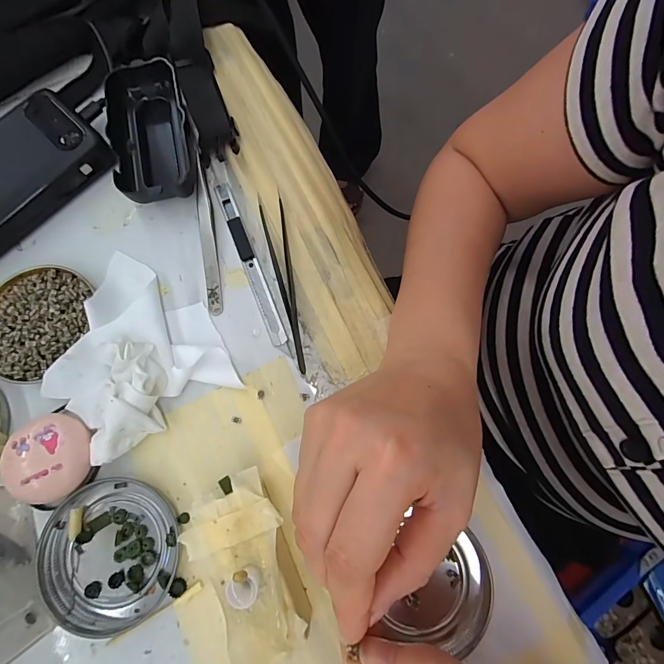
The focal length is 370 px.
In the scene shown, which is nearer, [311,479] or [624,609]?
[311,479]

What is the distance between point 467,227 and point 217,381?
0.195 m

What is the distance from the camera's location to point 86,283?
25.0 cm

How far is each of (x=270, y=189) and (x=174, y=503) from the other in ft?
0.711

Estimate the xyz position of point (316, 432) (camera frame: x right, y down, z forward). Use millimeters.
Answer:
(-7, 43, 159)

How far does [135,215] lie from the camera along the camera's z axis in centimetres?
27.1

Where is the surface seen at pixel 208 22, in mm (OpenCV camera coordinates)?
(-104, -260, 308)

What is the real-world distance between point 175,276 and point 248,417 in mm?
112

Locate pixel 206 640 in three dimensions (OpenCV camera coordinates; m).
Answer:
(-0.070, 0.173, 0.206)

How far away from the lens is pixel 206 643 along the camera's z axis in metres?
0.206

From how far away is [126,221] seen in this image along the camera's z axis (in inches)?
10.66

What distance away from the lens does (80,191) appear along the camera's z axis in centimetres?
27.0

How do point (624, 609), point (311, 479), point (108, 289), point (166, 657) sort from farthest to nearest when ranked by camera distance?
point (624, 609), point (108, 289), point (166, 657), point (311, 479)

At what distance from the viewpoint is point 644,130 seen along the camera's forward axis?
16.7 cm

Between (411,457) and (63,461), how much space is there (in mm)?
199

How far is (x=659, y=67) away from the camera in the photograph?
0.480ft

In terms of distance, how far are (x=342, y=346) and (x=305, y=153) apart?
0.150m

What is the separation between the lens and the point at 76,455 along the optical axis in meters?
0.213

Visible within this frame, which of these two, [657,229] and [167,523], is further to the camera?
[167,523]

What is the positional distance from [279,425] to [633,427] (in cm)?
19.7

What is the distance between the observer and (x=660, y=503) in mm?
196

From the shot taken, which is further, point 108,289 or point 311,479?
point 108,289

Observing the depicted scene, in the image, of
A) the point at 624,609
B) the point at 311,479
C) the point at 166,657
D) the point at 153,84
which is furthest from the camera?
the point at 624,609
